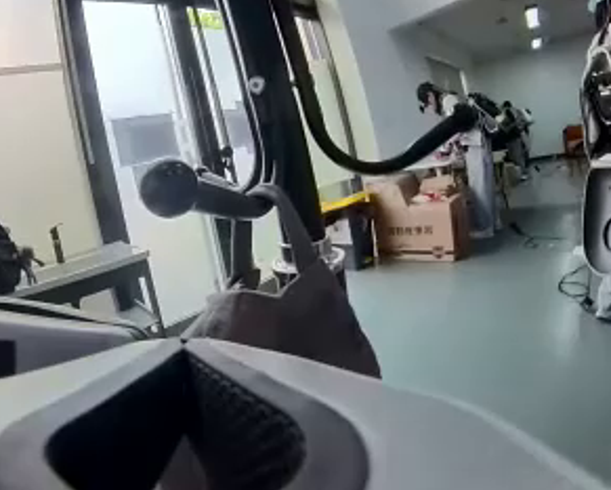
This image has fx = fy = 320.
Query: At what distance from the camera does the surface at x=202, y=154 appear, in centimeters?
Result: 195.7
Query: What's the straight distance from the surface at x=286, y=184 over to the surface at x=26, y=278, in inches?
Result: 49.2
